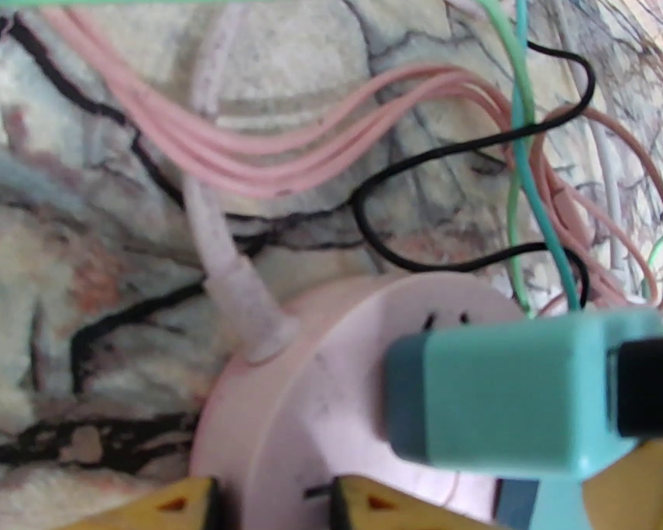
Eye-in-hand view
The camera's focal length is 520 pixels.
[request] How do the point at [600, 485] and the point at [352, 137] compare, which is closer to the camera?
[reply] The point at [600, 485]
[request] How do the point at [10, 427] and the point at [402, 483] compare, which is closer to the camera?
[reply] The point at [10, 427]
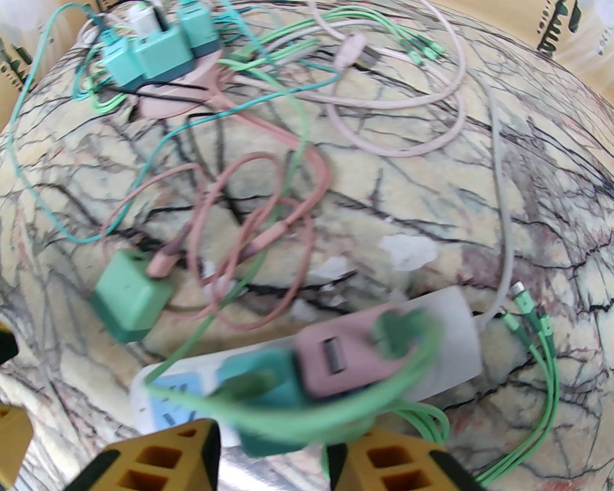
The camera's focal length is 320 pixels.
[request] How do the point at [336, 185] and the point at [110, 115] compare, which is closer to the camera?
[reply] The point at [336, 185]
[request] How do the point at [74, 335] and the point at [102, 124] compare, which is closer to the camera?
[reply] The point at [74, 335]
